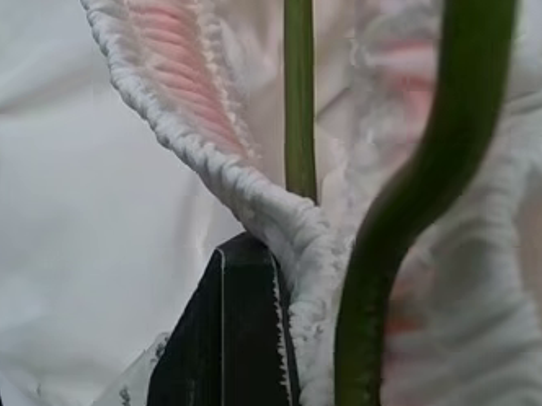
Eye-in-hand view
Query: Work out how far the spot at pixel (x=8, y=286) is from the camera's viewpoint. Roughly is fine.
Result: Around 8 inches.
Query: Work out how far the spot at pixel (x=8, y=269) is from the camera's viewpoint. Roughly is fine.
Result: Around 8 inches.
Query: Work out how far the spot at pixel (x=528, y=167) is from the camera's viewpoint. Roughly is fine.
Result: Around 3 inches.
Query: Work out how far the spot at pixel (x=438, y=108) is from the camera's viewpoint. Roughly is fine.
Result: Around 3 inches.
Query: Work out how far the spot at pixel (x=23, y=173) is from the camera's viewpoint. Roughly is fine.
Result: Around 8 inches.
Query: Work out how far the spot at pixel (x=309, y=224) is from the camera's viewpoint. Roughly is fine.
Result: Around 3 inches.
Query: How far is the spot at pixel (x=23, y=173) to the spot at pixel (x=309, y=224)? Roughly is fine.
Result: Around 6 inches.
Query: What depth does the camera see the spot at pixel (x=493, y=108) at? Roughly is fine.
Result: Around 3 inches.
